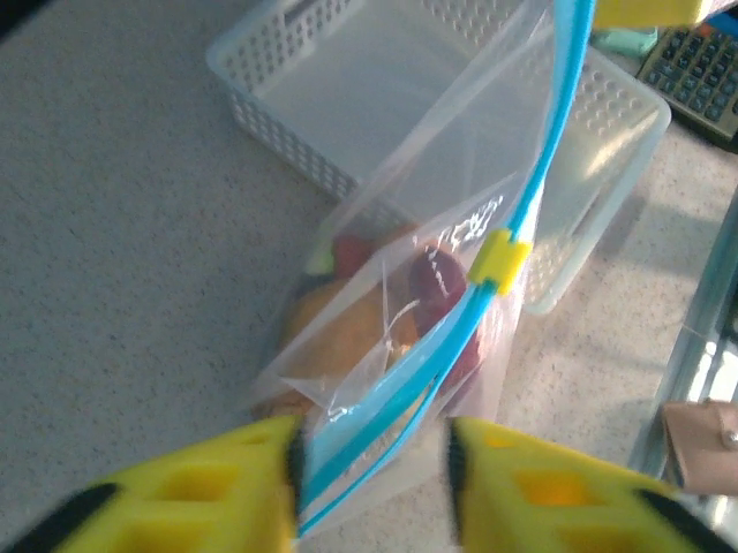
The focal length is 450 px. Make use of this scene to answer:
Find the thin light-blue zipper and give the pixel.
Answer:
(393, 392)

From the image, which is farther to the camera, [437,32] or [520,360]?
[437,32]

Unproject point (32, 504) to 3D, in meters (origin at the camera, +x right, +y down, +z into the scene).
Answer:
(-0.248, 0.169, 0.329)

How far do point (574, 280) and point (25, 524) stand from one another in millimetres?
500

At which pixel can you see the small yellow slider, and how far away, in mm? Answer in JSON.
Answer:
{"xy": [503, 260], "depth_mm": 103}

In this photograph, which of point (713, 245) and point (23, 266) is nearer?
point (23, 266)

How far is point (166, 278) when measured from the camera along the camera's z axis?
38.6 cm

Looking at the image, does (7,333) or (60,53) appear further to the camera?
(60,53)

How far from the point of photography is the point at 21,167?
1.291 feet

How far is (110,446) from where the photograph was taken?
346mm

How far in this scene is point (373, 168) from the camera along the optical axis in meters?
0.439

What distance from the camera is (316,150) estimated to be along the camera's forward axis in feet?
1.137

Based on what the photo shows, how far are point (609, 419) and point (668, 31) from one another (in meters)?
0.453

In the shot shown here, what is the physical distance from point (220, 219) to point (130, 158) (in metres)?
0.102

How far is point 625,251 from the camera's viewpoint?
1.495 ft

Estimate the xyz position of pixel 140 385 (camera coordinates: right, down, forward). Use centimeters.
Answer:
(-18.5, 8.9, 36.0)

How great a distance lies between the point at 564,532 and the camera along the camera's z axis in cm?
5.7

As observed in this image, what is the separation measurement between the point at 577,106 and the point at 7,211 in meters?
0.548

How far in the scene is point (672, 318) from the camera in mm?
442
